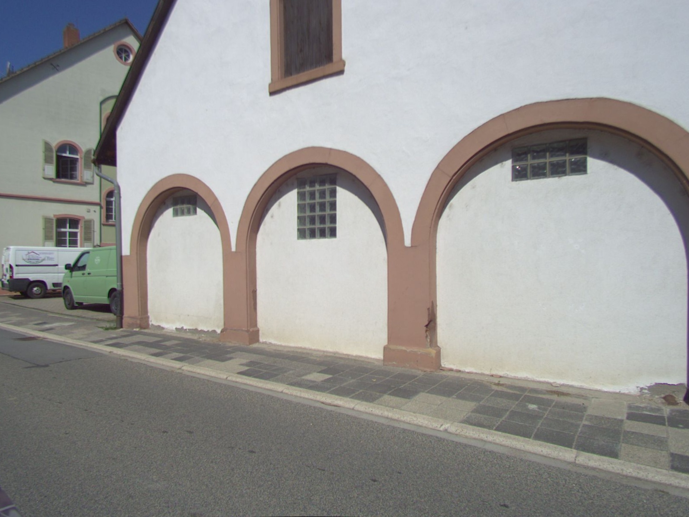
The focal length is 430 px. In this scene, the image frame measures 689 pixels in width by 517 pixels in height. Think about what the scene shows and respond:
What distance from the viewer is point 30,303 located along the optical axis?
15299 millimetres

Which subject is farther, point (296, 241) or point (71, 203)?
point (71, 203)

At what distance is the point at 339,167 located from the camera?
6.79 meters

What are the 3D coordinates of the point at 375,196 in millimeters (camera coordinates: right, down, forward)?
(456, -905, 6510)

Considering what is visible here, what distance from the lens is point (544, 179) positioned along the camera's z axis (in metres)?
5.34

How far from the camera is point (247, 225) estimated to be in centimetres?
752

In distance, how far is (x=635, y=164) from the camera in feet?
16.1

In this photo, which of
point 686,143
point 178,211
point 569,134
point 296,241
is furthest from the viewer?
point 178,211

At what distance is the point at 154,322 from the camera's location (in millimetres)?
9271

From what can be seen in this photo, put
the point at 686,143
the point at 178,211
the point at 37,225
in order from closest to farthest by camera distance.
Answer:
1. the point at 686,143
2. the point at 178,211
3. the point at 37,225

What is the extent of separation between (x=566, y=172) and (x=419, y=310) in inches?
94.3

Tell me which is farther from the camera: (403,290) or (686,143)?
(403,290)

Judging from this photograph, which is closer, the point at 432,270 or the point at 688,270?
the point at 688,270

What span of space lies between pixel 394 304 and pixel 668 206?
10.5ft

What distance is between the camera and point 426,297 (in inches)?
231

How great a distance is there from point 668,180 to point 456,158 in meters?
2.18

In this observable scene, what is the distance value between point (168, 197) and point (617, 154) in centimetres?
787

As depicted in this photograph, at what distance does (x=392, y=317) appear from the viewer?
6352mm

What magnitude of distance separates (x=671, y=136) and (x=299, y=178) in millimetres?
4809

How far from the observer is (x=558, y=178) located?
527 centimetres

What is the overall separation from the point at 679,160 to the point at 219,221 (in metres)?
6.58

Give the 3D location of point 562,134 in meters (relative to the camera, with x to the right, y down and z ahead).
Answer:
(2.55, -1.43, 5.27)

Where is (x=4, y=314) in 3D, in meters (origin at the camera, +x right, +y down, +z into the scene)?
(-10.58, 1.69, 12.62)
